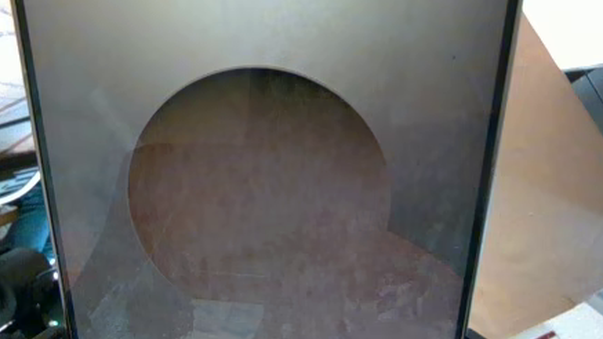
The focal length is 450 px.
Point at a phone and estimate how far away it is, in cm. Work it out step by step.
Position in the image: (267, 77)
Edges: (46, 192), (487, 192)
Apparent size = 487 - 46 = 441 px
True size ≈ 7.6 cm
Depth = focal length * true size / apparent size = 450 * 7.6 / 441 = 7.8 cm
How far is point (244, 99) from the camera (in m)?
0.07
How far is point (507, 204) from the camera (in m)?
0.86
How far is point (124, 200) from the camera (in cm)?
7.9
